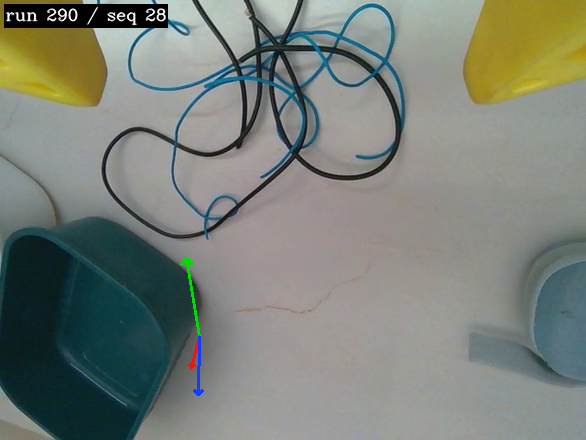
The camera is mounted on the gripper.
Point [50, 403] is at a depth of 38.1 cm.
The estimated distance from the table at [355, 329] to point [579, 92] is 20.3 cm.
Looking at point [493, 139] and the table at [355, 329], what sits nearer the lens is point [493, 139].
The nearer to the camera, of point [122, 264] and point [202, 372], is point [122, 264].
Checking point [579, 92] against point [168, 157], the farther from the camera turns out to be point [168, 157].
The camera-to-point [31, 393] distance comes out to 37.7 cm.
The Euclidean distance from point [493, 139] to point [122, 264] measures 26.5 cm.
